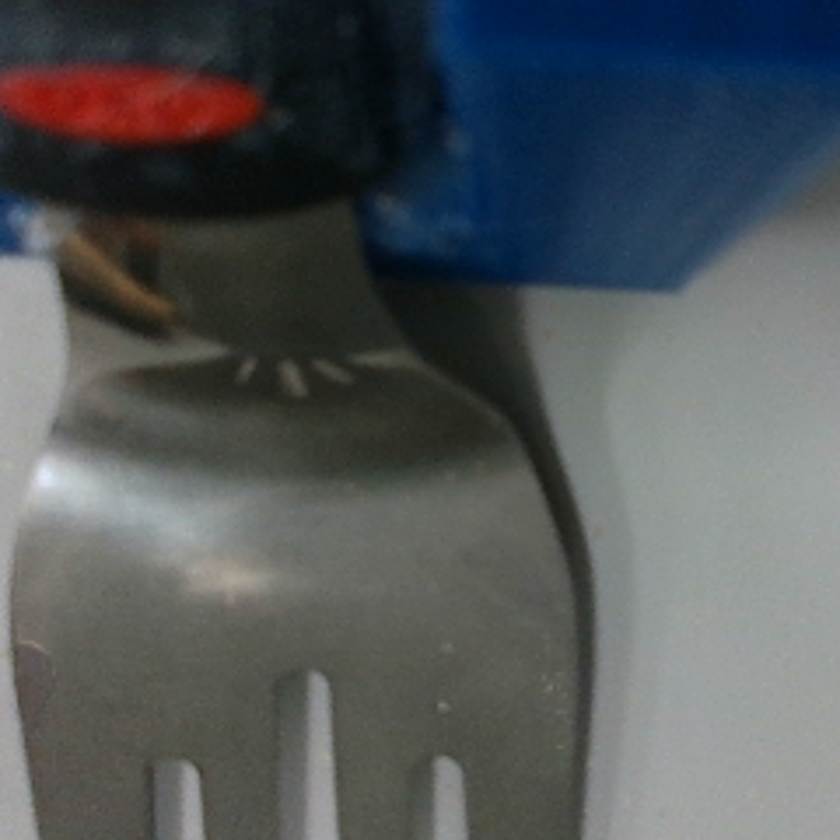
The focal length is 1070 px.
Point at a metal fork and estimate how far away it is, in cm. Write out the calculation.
Location: (274, 509)
Opposite edges: (22, 523), (551, 523)
Size in pixels = 551 - 22 = 529 px
True size ≈ 3.8 cm
Distance = focal length · true size / size in pixels = 1070 · 3.8 / 529 = 7.7 cm
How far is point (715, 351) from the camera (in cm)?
8.0
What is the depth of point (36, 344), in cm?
7.8
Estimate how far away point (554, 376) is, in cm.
8.0
